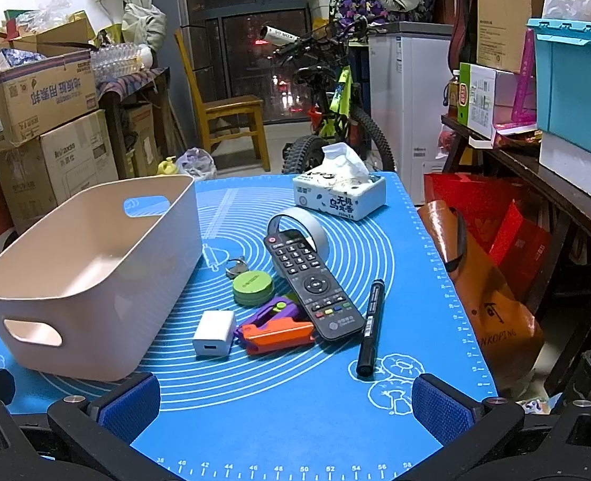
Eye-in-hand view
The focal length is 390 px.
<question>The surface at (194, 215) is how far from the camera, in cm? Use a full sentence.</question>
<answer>Measured from the camera, the surface at (194, 215) is 50.9 centimetres away.</answer>
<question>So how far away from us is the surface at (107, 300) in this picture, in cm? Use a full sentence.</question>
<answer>The surface at (107, 300) lies at roughly 31.1 centimetres from the camera.</answer>
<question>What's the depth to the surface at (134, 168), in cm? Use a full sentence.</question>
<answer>The range from the camera to the surface at (134, 168) is 176.2 centimetres.</answer>
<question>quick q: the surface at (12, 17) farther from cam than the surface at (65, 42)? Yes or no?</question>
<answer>yes</answer>
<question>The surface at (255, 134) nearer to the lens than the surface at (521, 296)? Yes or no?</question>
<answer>no</answer>
